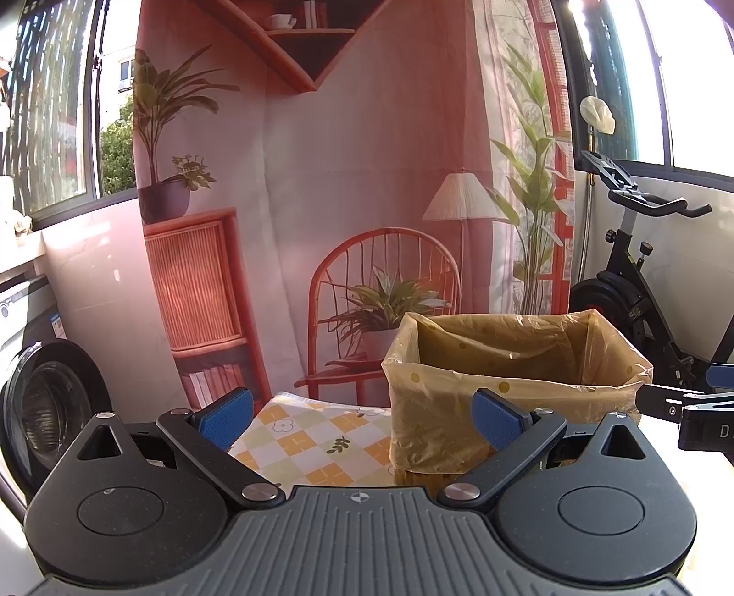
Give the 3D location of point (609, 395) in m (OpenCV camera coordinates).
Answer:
(0.250, 0.086, 0.270)

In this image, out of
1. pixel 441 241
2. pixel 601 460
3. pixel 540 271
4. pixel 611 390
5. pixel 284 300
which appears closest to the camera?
pixel 601 460

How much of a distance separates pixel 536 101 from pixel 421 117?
441mm

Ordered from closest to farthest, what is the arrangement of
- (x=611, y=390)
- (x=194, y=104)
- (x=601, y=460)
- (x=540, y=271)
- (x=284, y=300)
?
(x=601, y=460), (x=611, y=390), (x=194, y=104), (x=284, y=300), (x=540, y=271)

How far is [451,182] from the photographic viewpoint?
2.616ft

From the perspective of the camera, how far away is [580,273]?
1431 millimetres

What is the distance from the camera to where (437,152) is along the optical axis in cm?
76.1

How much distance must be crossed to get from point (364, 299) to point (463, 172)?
415 mm

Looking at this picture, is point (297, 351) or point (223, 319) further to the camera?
point (297, 351)

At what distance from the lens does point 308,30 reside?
0.570 metres

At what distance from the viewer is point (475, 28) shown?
675 millimetres

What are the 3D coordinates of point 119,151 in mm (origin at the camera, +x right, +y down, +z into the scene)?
(-869, -571, 907)

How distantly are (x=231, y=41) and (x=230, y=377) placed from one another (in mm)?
777

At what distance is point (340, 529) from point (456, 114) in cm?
91.0

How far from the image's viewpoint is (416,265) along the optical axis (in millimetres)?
839

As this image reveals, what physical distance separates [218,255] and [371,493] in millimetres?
696

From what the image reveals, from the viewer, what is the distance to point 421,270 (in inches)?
33.45

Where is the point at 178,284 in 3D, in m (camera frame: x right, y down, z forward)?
(-0.390, -0.056, 0.660)

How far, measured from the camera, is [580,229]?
54.80 inches

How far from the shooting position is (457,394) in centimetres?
32.1

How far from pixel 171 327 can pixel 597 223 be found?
179.3cm

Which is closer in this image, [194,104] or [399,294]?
[194,104]

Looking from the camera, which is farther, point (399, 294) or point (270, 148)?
point (399, 294)
